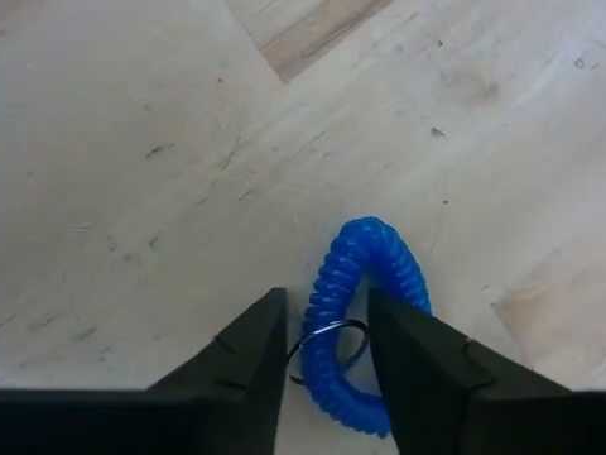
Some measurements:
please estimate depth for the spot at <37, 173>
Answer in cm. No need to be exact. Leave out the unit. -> 8
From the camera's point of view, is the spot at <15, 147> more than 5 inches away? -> No.
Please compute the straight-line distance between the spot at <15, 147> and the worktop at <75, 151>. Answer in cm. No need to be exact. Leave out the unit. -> 1
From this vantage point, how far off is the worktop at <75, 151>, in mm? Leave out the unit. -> 83
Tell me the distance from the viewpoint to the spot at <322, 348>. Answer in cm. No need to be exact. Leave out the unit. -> 10
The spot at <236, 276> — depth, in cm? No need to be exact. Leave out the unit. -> 10
